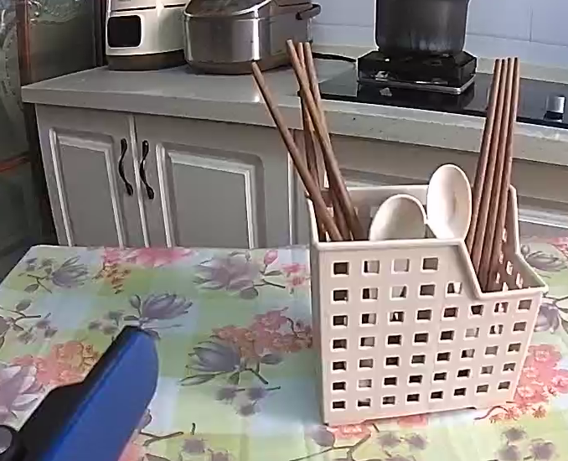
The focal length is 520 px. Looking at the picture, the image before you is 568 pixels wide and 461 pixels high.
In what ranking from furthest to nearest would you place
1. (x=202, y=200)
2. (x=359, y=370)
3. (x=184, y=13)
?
(x=184, y=13) > (x=202, y=200) > (x=359, y=370)

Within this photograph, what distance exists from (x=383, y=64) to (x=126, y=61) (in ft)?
2.252

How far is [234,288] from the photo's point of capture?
510 millimetres

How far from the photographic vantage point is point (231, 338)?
0.441 m

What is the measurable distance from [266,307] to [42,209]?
129.5cm

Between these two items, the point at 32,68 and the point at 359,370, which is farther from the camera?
the point at 32,68

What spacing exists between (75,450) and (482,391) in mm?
315

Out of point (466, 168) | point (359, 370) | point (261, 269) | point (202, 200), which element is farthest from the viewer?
point (202, 200)

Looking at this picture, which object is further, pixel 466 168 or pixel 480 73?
pixel 480 73

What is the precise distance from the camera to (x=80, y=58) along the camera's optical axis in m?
1.529

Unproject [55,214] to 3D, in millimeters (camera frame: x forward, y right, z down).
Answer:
(1320, -628, -31)

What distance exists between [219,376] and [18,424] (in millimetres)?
168

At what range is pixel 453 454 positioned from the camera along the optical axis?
0.310m

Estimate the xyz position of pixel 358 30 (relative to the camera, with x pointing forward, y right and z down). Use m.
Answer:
(1.311, 0.190, -0.537)

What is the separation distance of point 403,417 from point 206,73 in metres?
0.987

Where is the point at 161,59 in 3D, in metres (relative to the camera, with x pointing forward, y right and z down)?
(1.237, -0.321, -0.421)

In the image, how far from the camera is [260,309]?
480 millimetres

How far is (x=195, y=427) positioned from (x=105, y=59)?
4.834ft

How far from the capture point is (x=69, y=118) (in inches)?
45.05

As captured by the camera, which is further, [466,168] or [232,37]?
[232,37]

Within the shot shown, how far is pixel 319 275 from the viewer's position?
283 millimetres

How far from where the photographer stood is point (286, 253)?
1.888 feet

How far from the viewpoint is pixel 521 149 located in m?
0.682
